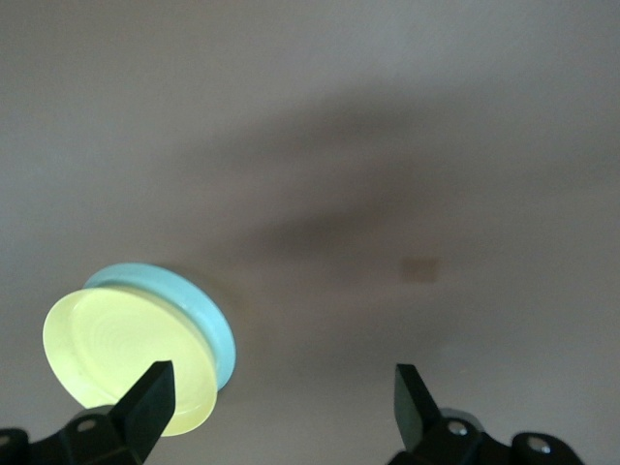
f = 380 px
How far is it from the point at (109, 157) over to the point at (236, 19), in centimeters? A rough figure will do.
approx. 16 cm
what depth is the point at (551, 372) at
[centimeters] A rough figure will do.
approx. 33 cm
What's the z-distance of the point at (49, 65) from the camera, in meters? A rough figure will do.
approx. 0.31 m
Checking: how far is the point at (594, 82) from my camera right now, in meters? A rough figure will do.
approx. 0.25 m
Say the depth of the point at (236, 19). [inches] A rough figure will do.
approx. 11 in
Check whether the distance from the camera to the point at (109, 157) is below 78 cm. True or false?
true
